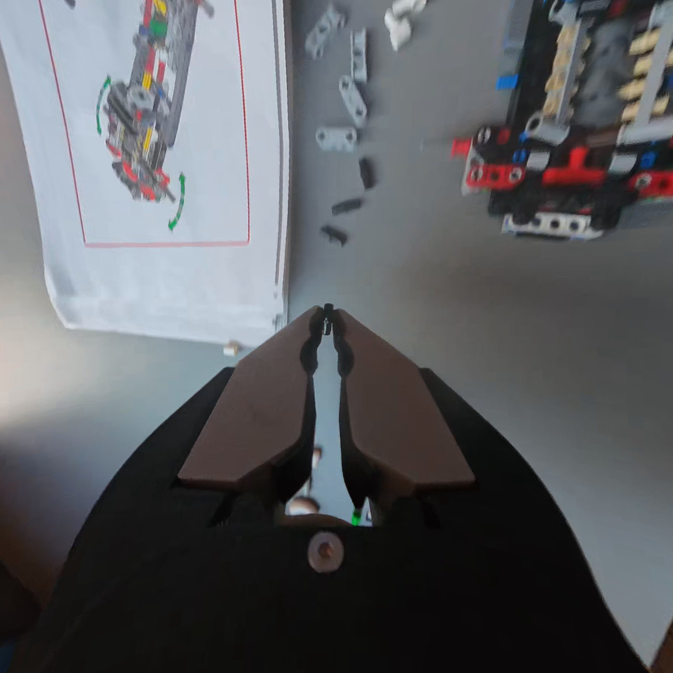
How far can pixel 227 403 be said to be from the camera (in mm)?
82

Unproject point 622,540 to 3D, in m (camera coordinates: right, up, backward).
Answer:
(0.167, -0.120, -0.182)

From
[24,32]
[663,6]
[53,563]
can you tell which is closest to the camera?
[663,6]

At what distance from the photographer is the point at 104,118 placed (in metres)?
0.192

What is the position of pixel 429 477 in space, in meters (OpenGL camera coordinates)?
(0.020, -0.030, -0.065)

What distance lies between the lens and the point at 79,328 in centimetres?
23.7

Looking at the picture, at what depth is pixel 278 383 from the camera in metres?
0.089

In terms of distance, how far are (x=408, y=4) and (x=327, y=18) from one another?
42 mm

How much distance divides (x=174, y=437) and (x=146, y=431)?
8.33 inches

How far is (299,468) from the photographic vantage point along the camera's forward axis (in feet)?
0.236

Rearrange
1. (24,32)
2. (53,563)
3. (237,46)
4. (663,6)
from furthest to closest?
1. (53,563)
2. (24,32)
3. (237,46)
4. (663,6)

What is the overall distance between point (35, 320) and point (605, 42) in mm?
387

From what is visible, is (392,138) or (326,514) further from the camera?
(326,514)

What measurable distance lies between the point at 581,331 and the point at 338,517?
0.193m

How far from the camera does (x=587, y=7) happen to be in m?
0.109

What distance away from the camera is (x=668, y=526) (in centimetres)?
17.5

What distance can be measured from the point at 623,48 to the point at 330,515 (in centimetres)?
28.6

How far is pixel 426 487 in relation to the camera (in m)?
0.063

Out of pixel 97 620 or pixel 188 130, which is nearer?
pixel 97 620

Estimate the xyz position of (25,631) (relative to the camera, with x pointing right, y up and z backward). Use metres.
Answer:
(-0.308, -0.292, -0.289)

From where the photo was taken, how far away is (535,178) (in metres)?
0.143

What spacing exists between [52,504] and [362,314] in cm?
34.3

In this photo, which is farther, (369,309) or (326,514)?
(326,514)
